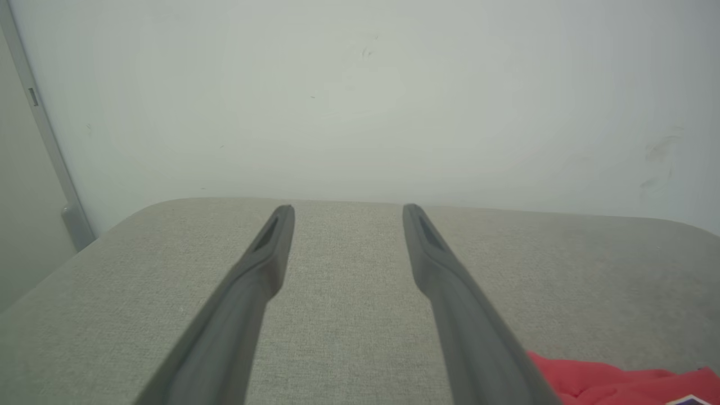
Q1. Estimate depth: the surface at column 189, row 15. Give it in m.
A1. 0.519

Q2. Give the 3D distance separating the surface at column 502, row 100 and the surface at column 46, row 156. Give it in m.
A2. 1.048

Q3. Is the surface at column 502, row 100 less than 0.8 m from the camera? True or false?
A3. true

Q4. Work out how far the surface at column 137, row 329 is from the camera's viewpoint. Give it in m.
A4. 0.245

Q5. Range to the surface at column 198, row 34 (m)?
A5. 0.533

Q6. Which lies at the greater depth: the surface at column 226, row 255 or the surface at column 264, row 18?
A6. surface at column 264, row 18

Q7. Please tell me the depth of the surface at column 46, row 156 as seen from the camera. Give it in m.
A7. 0.616

